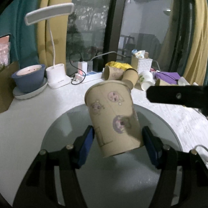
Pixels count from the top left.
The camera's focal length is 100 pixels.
Give me the range from the camera to the tan paper cup @ (113, 116). -> 10.2 centimeters
Set the gripper width for the tan paper cup @ (113, 116): how wide is it? -> 5.2 centimeters
what depth is the grey round mat @ (158, 121) at -> 25.6 centimeters
Tell me how far it is between the grey round mat @ (158, 121) and the tan paper cup @ (113, 116). -> 19.8 centimeters
